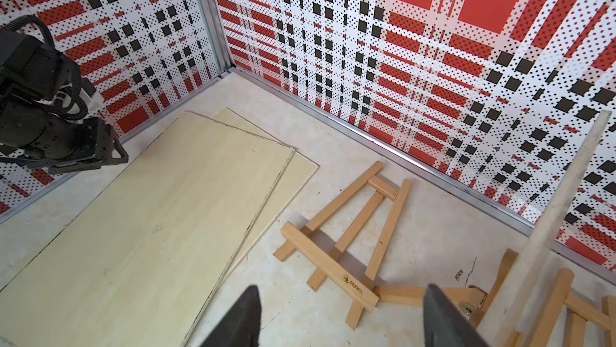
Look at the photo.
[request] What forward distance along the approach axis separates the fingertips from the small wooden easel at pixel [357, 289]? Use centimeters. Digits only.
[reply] 21.9
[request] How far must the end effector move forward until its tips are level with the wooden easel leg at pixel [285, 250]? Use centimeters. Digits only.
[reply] 29.2
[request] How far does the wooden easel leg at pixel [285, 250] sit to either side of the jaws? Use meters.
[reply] left by 0.096
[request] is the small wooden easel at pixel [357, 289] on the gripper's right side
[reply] Yep.
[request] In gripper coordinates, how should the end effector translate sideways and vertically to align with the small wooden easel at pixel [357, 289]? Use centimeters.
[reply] right by 2.9 / down by 27.7
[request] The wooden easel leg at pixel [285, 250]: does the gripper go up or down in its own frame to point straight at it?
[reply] down
